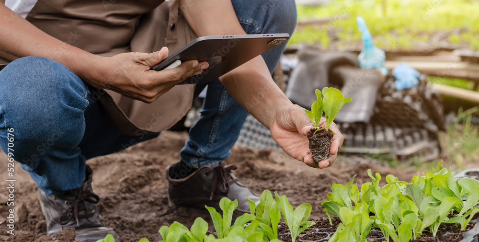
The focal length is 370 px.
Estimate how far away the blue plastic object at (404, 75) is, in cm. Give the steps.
Opposite edges: (392, 74), (420, 74)
Actual size ~ 25.4 cm
Apparent size = 420 - 392 = 28 px
Distance = focal length * actual size / apparent size = 370 * 25.4 / 28 = 335.6 cm
